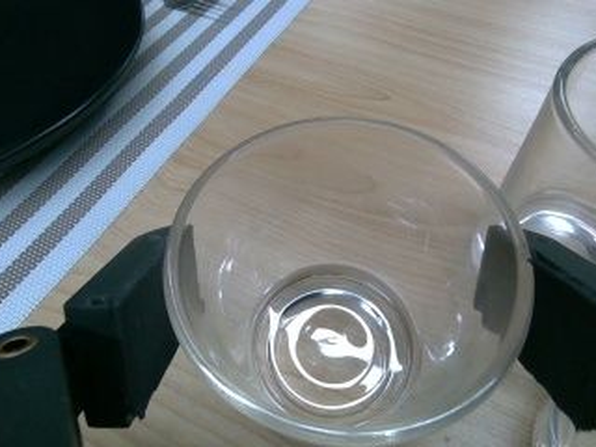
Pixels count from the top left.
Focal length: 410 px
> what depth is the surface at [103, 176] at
20.5 centimetres
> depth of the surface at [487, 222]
9.0 centimetres
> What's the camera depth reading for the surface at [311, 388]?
11.8 centimetres
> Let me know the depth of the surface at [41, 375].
5.5 centimetres
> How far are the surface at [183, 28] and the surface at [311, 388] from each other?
25.2 centimetres
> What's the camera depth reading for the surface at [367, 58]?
25.0 centimetres
